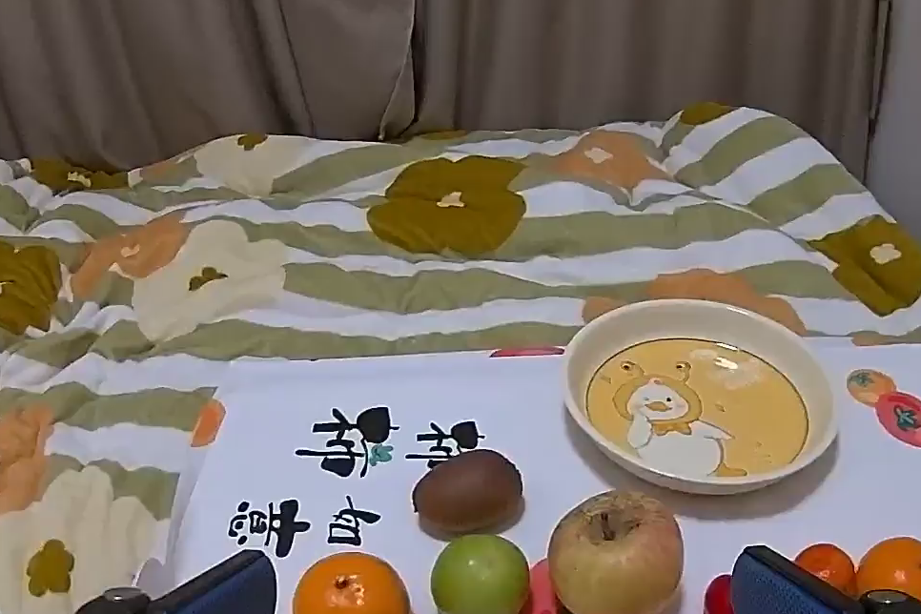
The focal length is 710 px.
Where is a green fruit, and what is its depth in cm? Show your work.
Position in the image: (478, 582)
Edges: (431, 583), (528, 583)
Size in the image = 528 - 431 = 97 px
Real size: about 5.0 cm
Distance from the camera = focal length * real size / size in the image = 710 * 5.0 / 97 = 36.6 cm
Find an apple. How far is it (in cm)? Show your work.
Position in the image: (616, 551)
Edges: (548, 559), (682, 559)
Size in the image = 682 - 548 = 134 px
Real size: about 6.8 cm
Distance from the camera = focal length * real size / size in the image = 710 * 6.8 / 134 = 36.0 cm
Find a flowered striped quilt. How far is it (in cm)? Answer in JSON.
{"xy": [65, 345], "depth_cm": 90.2}
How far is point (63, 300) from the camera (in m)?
0.99
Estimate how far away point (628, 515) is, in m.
0.35
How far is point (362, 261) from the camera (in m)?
1.02
